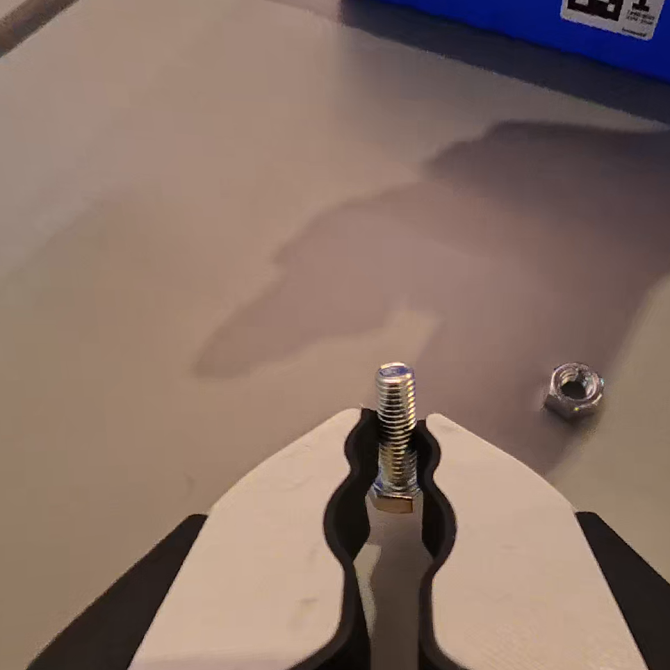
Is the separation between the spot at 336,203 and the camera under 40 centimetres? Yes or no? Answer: yes
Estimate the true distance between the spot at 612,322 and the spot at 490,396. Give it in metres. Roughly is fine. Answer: around 0.05 metres
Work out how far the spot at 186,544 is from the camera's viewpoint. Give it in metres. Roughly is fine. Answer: around 0.09 metres
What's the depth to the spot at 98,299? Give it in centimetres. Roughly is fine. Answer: around 23 centimetres
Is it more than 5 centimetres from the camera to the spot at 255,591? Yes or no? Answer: yes
